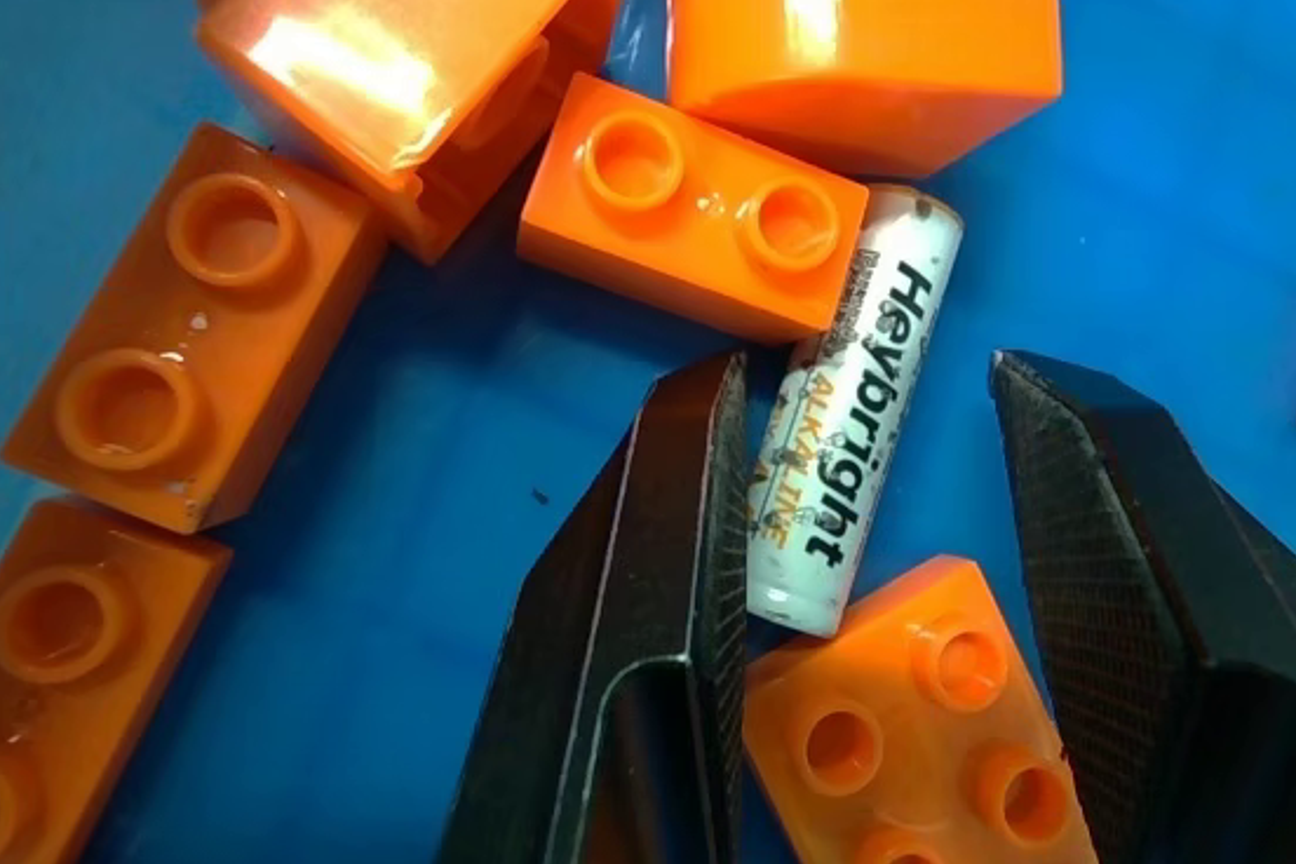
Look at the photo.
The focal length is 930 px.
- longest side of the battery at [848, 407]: 5.0 cm
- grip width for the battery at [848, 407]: 1.4 cm
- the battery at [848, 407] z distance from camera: 10.1 cm
